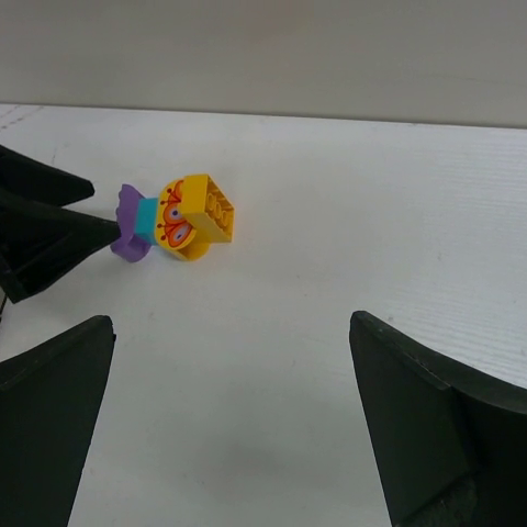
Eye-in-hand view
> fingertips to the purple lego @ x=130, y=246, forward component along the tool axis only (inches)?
6.7 inches
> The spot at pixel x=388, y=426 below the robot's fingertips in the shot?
yes
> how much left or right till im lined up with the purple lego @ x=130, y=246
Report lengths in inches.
left: 3.7 inches
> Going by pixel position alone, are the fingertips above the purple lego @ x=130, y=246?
no
